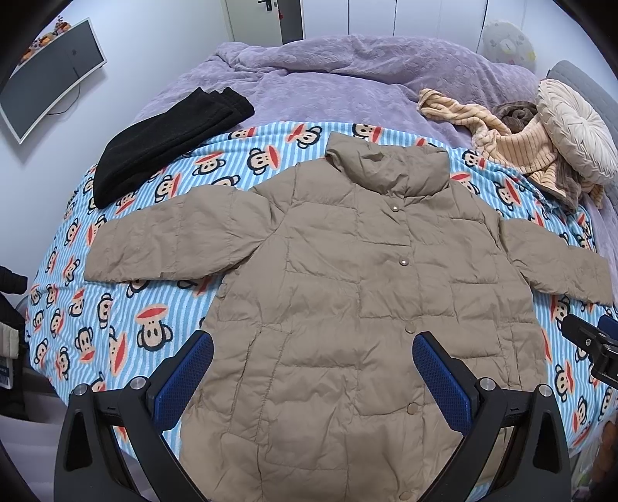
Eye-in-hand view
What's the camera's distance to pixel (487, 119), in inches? Approx. 17.4 inches
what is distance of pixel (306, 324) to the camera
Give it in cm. Approx. 28.6 centimeters
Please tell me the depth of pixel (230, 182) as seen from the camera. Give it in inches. Approx. 16.7 inches
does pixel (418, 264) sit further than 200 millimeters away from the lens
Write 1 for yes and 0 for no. 1
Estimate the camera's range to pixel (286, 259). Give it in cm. Approx. 32.9 centimeters
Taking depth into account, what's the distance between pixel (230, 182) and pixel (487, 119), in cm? Approx. 70.3 centimeters
